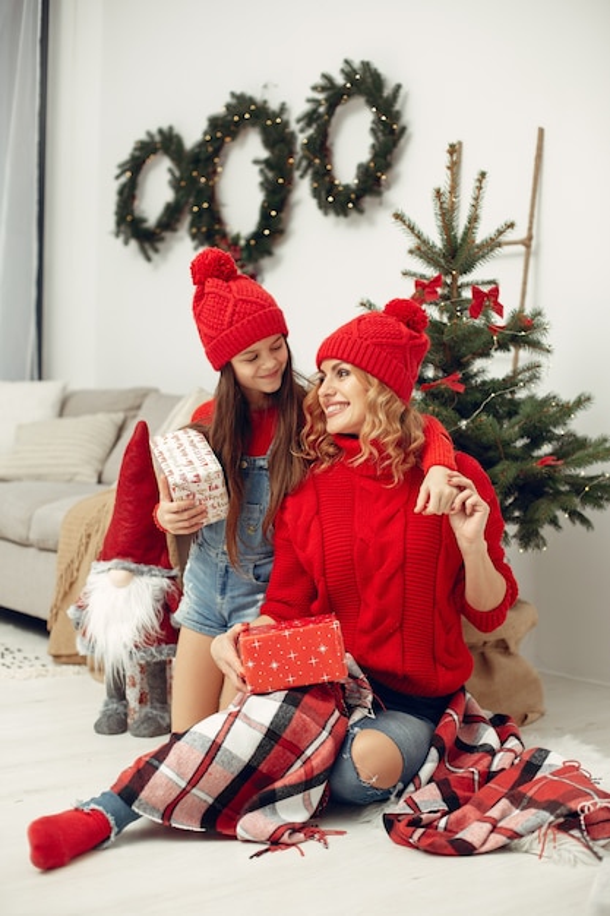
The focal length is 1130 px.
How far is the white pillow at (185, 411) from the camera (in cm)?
389.1
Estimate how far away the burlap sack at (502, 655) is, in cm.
267.8
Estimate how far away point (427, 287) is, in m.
2.600
